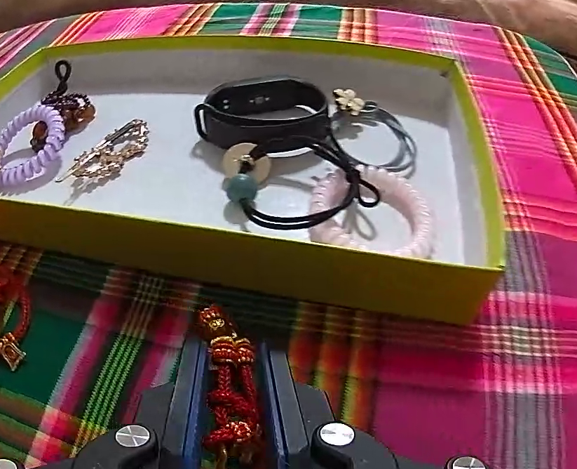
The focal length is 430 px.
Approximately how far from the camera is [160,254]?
149 millimetres

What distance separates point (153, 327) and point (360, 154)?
4.93 inches

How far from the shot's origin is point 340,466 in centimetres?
7.3

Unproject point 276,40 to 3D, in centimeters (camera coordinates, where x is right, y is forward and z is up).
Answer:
(-0.4, 23.4, 11.3)

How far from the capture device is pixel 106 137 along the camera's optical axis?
21.4 cm

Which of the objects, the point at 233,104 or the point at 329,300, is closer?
the point at 329,300

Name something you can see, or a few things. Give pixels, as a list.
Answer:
- red knotted cord charm (233, 391)

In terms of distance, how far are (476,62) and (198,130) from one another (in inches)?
8.66

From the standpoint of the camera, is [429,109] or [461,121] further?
[429,109]

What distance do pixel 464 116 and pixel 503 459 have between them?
0.154m

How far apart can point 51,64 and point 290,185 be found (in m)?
0.210

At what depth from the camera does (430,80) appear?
0.227 metres

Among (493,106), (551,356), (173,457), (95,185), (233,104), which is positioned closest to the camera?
(173,457)

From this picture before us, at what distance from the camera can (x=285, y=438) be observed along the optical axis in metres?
0.079

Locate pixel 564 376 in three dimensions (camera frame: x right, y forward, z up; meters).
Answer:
(0.105, 0.131, -0.051)

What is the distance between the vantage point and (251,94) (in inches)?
8.74

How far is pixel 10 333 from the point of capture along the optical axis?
0.137m

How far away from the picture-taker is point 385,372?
136mm
